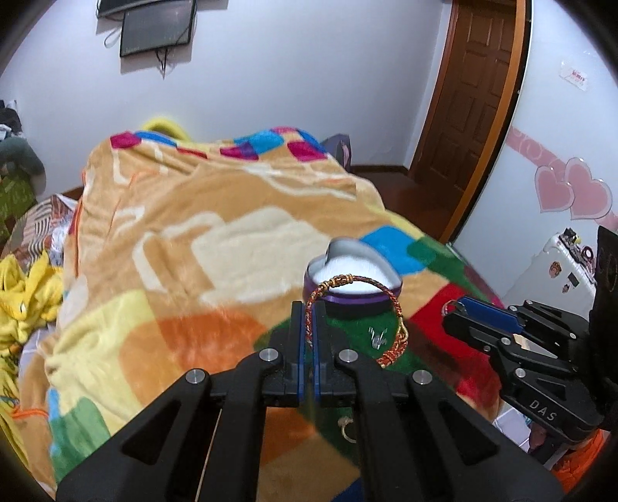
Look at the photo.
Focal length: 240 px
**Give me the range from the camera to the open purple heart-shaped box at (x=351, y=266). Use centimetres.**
about 26.4 centimetres

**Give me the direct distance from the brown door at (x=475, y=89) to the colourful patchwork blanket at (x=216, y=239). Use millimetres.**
about 2027 millimetres

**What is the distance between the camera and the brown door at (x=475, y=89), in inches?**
about 45.5 inches

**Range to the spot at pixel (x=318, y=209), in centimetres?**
about 38.6 centimetres

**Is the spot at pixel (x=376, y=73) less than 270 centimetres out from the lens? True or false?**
true

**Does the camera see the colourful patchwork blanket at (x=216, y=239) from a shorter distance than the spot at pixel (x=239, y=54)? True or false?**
true

